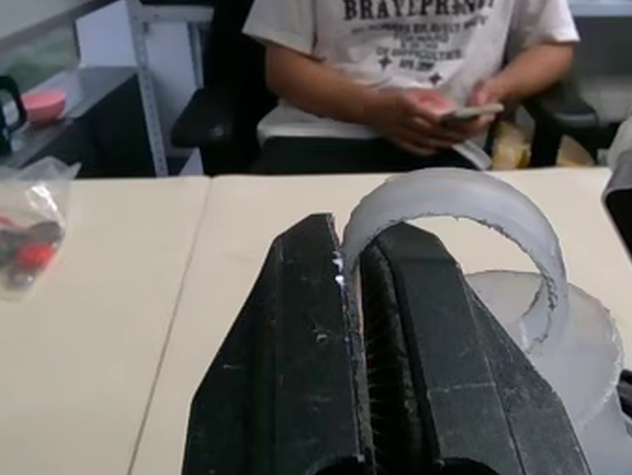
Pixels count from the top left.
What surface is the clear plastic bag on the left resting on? A light-coloured table
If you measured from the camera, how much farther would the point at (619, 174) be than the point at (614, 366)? Roughly 79 mm.
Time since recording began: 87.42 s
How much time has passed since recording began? 87.42 s
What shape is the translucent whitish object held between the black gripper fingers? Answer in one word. Ring
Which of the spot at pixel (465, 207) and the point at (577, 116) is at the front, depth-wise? The spot at pixel (465, 207) is closer to the camera.
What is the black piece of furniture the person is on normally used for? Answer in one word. Sitting
